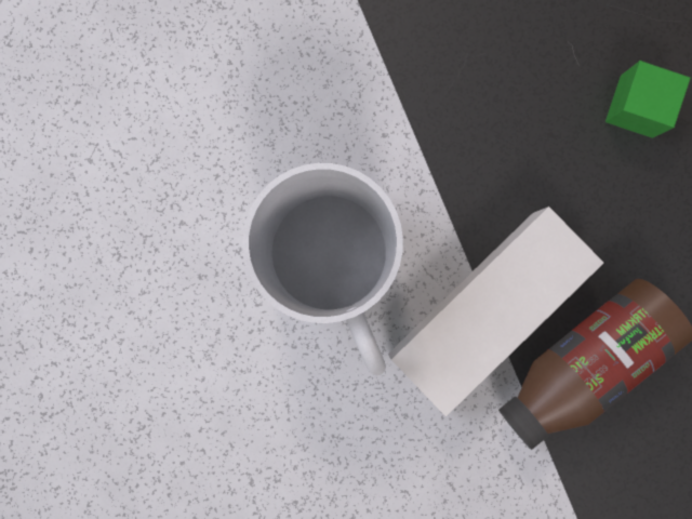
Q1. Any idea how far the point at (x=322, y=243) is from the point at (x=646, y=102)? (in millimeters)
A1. 213

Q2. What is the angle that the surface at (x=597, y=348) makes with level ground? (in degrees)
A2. 31

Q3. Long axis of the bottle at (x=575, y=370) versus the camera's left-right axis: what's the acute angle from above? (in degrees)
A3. 39

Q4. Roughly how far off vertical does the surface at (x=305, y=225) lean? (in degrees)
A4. 90

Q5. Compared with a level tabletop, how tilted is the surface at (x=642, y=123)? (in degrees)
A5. 90

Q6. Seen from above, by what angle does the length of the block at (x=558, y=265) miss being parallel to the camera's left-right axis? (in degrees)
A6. 44

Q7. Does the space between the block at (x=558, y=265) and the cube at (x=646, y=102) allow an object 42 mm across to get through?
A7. Yes.

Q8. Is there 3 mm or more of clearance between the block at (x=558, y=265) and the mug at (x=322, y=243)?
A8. Yes.

